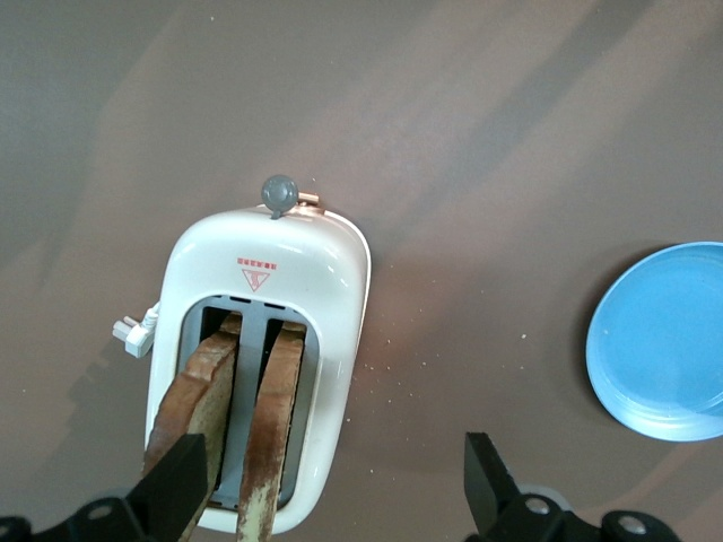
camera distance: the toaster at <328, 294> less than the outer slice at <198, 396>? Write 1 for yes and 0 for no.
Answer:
0
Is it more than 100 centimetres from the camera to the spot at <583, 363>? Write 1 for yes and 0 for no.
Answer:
0
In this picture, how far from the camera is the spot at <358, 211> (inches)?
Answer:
Around 16.6 inches.
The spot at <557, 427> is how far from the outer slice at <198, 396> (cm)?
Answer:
About 38.3 centimetres.
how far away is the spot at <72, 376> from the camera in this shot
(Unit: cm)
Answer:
The spot at <72, 376> sits about 45.9 centimetres away.
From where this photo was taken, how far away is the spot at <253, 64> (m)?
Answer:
Somewhere near 0.400 metres.
